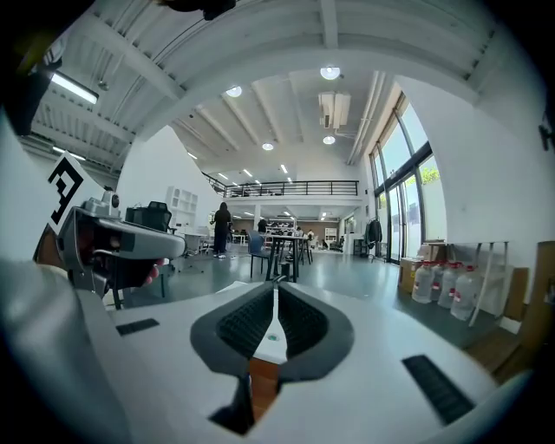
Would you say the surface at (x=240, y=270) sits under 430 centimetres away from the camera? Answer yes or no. Yes.
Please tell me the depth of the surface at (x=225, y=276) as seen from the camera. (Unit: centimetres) 200.4
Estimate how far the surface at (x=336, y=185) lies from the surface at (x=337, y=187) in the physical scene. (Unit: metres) 0.155
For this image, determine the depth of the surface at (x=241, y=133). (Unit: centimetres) 633.8
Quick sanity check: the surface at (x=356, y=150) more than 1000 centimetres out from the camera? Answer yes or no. No.
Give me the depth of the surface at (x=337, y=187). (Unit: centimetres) 597.6
